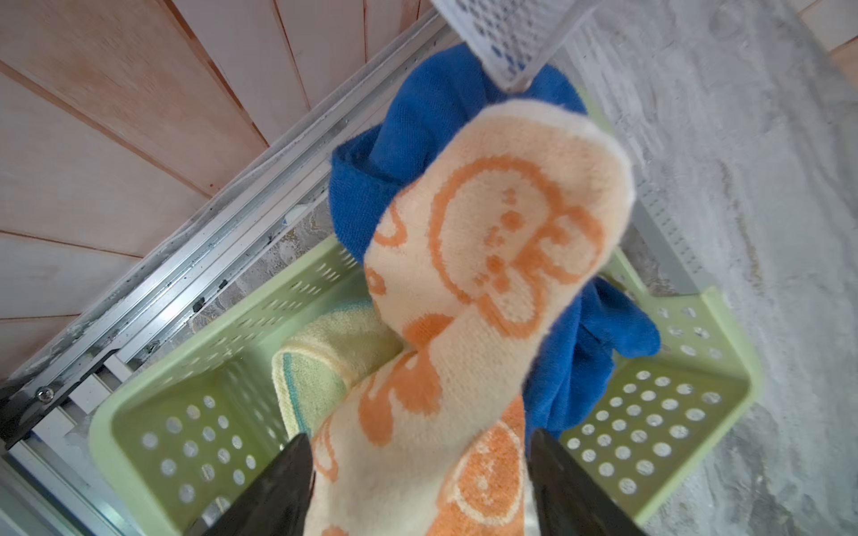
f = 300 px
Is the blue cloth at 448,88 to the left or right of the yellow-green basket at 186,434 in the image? right
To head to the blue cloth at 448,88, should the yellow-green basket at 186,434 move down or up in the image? up
